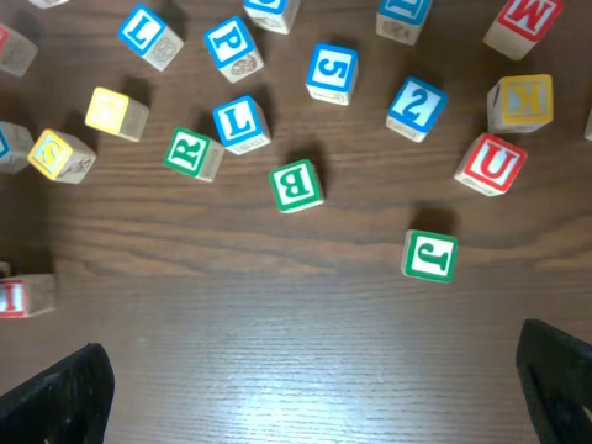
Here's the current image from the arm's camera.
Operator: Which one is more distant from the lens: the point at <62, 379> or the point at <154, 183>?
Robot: The point at <154, 183>
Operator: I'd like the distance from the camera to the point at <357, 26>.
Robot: 11.7 inches
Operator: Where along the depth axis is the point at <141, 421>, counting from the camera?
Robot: 12.8 inches
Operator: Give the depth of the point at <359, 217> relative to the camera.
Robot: 11.7 inches
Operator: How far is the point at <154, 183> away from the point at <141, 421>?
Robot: 7.6 inches
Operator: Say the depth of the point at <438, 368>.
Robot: 11.3 inches
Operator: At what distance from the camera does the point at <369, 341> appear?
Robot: 11.6 inches
